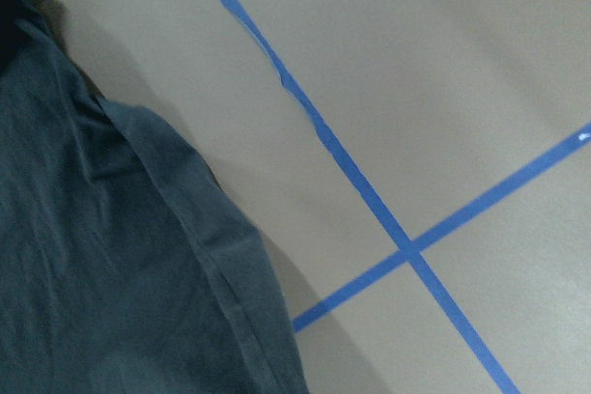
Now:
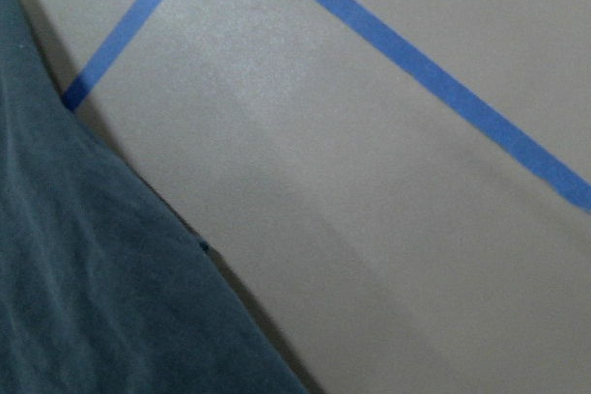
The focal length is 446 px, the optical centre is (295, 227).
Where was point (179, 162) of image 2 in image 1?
out of view
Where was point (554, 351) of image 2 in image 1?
[206, 91]
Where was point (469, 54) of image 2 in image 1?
out of view
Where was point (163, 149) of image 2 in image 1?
out of view
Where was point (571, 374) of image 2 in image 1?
[212, 104]
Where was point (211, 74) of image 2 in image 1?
out of view
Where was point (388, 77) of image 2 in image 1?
out of view
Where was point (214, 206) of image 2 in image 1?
out of view
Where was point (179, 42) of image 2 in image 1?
out of view
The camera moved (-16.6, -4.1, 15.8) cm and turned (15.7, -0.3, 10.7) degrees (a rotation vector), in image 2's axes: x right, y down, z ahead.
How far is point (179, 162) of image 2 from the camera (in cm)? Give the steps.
Match in image 1: out of view, so can't triangulate
Depth by eye: about 19.7 cm
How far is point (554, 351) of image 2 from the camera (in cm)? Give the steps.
Match in image 1: (206, 91)
Lens distortion: small
With the camera's turn undone = (206, 91) rotated by (-15.7, 0.3, -10.7) degrees = (200, 234)
Disparity in x = 200 - 554 = -354 px
Pixels from centre = 200 - 295 = -95 px
Depth = (focal length * move right - pixels from centre * move ahead) / disparity = (446 * (-16.6) - (-95) * 15.8) / (-354) = (-7403.6 - (-1501)) / (-354) = -5902.6 / (-354) = 16.7 cm
